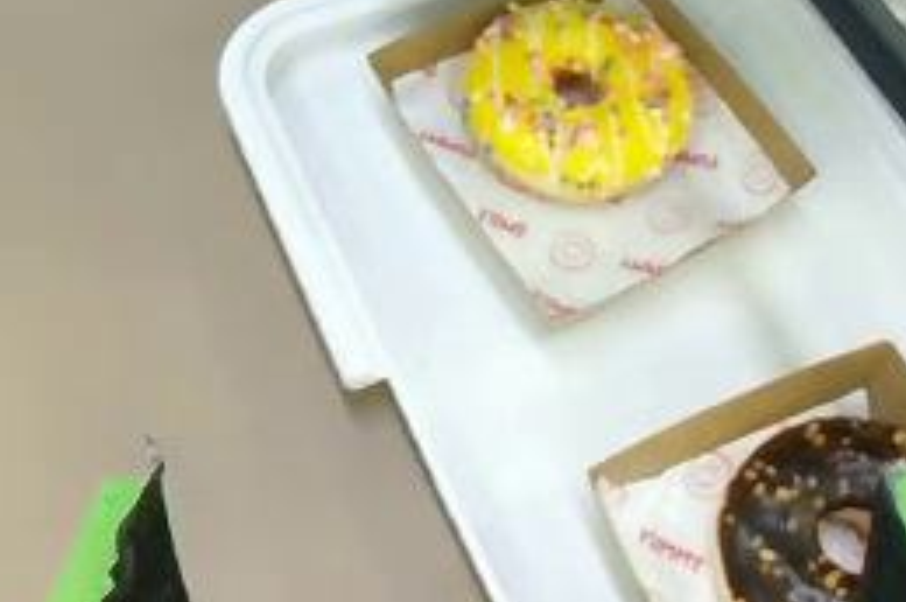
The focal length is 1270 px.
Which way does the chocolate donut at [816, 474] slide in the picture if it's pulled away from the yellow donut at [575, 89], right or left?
right
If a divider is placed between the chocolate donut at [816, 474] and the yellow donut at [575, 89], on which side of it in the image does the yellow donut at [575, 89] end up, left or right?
left
